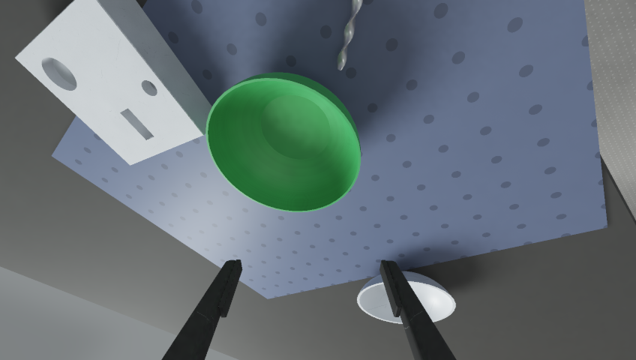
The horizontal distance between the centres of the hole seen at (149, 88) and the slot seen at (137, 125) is 1.5in.
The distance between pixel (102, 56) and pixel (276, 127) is 4.7in.
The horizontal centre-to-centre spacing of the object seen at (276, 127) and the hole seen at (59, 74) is 6.6in.
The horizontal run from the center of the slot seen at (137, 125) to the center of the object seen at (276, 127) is 4.7in.
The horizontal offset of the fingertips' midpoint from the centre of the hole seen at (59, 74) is 8.0in.
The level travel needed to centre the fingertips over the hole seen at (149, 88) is 5.4in.
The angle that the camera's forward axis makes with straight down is 41 degrees.
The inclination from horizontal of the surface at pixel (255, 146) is 40 degrees.
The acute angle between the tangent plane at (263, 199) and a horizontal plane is 87 degrees.
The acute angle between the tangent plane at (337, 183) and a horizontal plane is 73 degrees.
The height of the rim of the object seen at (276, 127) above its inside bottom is 1.6in.
